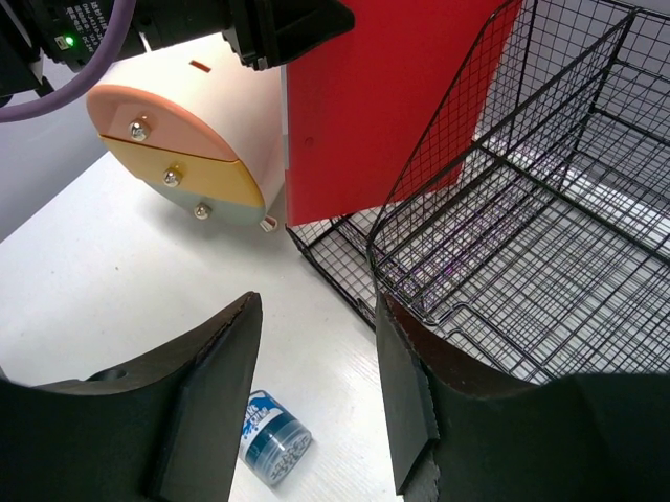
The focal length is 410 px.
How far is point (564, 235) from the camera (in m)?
0.50
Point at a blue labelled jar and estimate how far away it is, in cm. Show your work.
Location: (275, 441)
Edges: (245, 461), (288, 413)
Size in pixels = √((288 − 245)² + (461 − 413)²) = 64 px
True size ≈ 6.1 cm
Depth = focal length × true size / size in pixels = 410 × 6.1 / 64 = 39.1 cm
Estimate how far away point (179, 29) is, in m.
0.26
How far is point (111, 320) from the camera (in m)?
0.59
